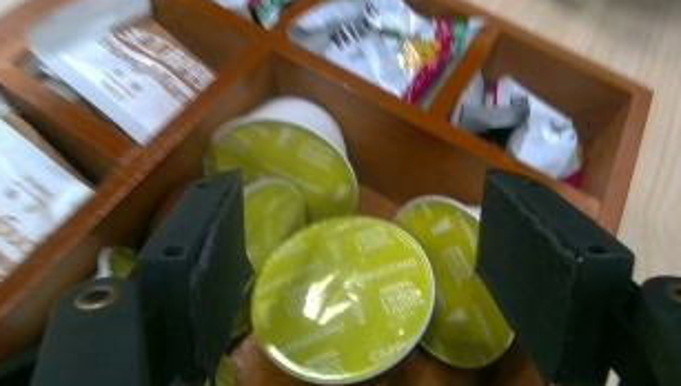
- How far does the camera sit from pixel (x=460, y=92) in centimeters? Answer in a sentence.
- The distance from the camera to pixel (x=460, y=92) is 16.8 centimeters.
- Which is nearer to us in this shot, pixel (x=526, y=112) or pixel (x=329, y=340)? Answer in a sentence.
- Measured from the camera, the closer of pixel (x=526, y=112) and pixel (x=329, y=340) is pixel (x=329, y=340).
- Is the camera closer to pixel (x=271, y=145) than to pixel (x=562, y=156)?
- Yes.
- Estimate depth: pixel (x=449, y=313). (Unit: centimeters) Answer in a sentence.
- The depth of pixel (x=449, y=313) is 15.3 centimeters.
- Checking: how far is pixel (x=635, y=154) from my camera right now in centimeters? Answer in a sentence.
- From the viewpoint of this photo, pixel (x=635, y=154) is 16.2 centimeters away.
